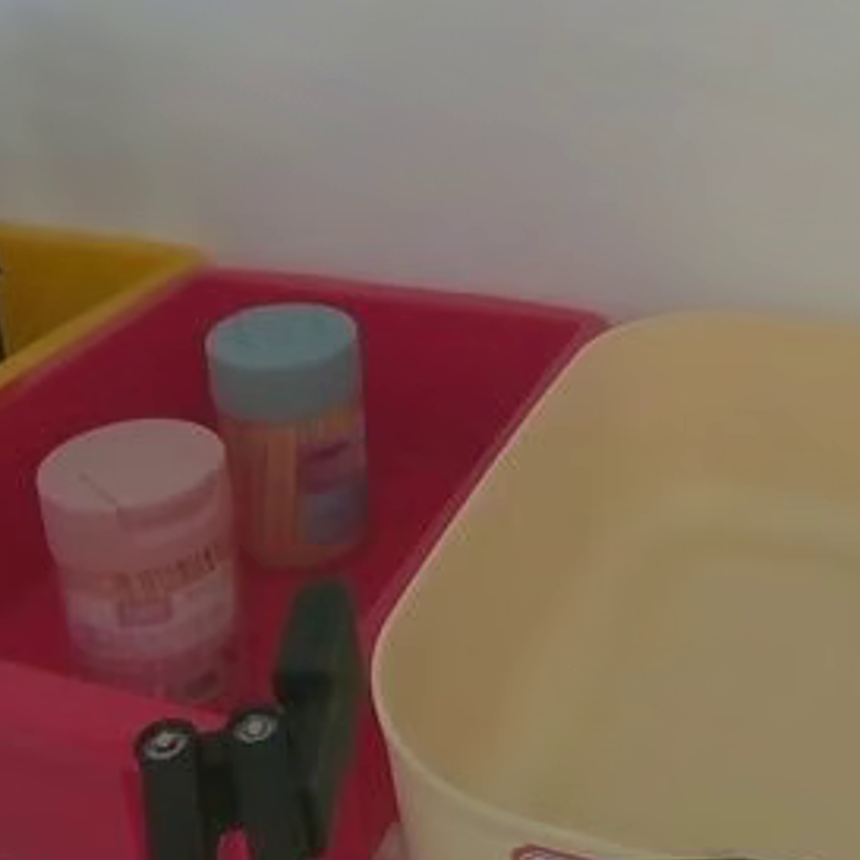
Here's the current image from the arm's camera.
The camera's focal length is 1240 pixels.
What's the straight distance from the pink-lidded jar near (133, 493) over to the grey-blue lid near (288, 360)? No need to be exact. About 8 cm.
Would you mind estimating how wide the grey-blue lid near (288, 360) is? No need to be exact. About 5 cm.
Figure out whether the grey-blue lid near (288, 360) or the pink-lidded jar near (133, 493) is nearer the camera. The pink-lidded jar.
